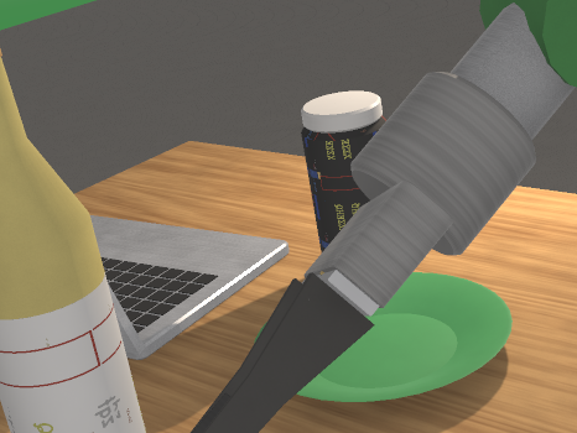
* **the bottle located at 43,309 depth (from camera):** 596mm
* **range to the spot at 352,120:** 846mm
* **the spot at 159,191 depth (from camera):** 1208mm
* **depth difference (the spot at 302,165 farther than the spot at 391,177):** 732mm
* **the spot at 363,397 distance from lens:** 711mm
